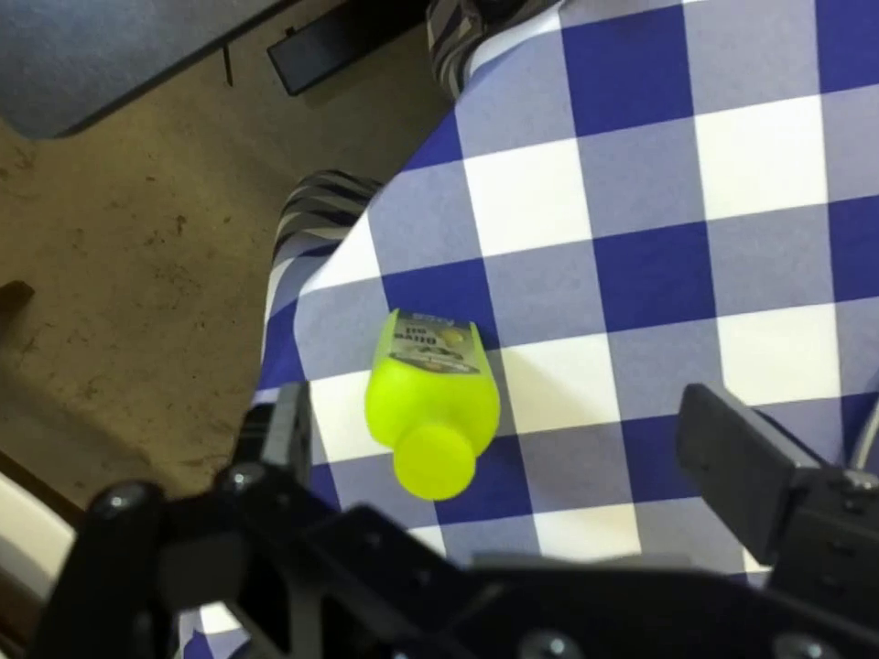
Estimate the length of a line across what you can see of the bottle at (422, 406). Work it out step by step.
True span ≈ 3.9 cm
Edges: (365, 396), (498, 420)
Apparent span = sqrt((498 - 365)^2 + (420 - 396)^2) = 135 px
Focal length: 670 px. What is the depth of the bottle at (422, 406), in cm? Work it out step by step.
Depth = focal length * true span / apparent span = 670 * 3.9 / 135 = 19.4 cm
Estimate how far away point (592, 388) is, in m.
0.285
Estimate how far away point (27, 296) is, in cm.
114.5
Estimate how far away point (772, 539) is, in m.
0.127
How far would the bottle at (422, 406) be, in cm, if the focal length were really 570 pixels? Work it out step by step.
Depth = focal length * true span / apparent span = 570 * 3.9 / 135 = 16.5 cm
